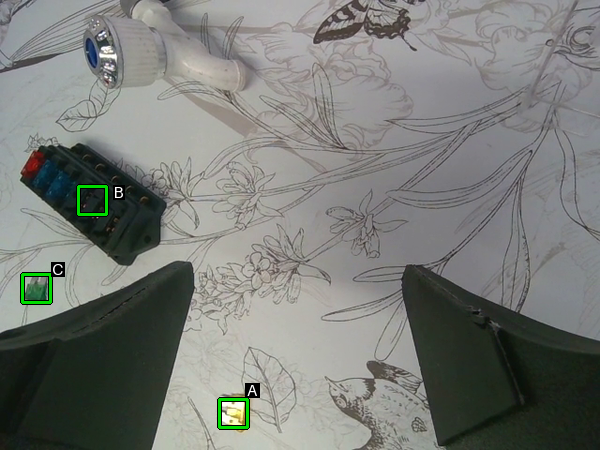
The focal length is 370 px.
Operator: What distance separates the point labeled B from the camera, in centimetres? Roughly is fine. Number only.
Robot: 24
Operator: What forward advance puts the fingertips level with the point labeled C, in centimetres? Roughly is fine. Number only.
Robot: 6
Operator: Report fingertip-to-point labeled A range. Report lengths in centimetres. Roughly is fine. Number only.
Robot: 12
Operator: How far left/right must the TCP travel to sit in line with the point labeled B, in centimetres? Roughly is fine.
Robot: 13 left
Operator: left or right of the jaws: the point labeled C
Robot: left
